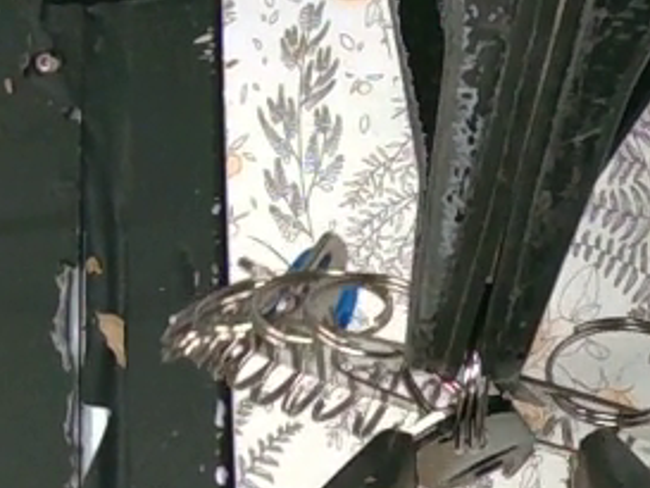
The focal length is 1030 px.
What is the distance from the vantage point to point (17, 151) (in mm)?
488

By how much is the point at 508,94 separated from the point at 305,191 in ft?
1.10

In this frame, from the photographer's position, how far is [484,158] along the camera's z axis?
0.12 m

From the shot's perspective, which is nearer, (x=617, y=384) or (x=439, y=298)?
(x=439, y=298)

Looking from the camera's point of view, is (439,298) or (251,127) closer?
(439,298)

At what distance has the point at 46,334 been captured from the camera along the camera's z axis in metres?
0.46

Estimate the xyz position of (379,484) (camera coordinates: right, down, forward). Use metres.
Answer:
(0.006, 0.027, 0.117)

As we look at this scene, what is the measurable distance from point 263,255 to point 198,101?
0.259 ft

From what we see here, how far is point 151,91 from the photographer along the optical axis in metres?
0.48

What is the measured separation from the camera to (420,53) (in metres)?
0.15

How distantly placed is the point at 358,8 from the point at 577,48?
0.37 metres

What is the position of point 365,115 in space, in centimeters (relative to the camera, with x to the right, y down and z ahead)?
(1.9, -5.5, 45.4)

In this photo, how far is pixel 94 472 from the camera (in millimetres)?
439

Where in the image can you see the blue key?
(341, 308)

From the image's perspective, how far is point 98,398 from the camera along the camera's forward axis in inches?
17.60

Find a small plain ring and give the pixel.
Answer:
[620, 367]

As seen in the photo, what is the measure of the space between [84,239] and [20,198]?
0.116 ft

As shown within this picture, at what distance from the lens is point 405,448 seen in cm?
13.3
